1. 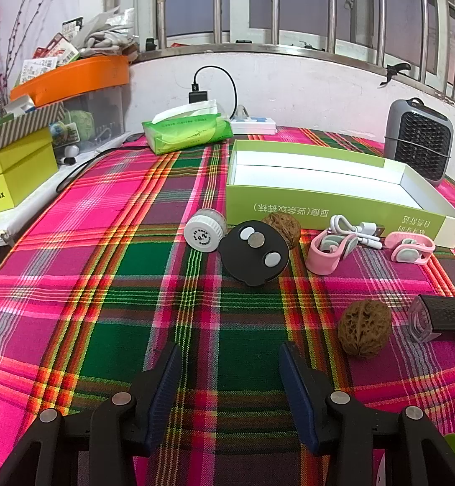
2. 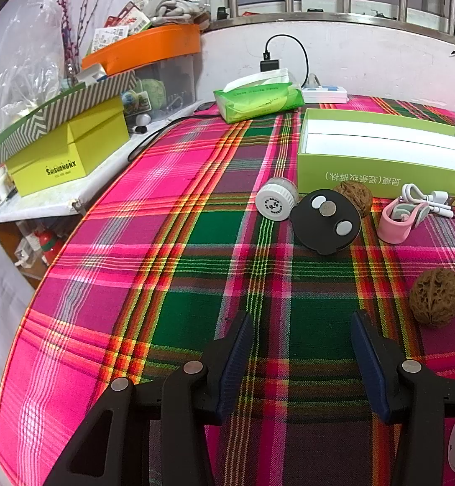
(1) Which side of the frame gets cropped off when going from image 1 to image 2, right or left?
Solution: Right
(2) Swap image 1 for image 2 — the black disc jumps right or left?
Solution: Right
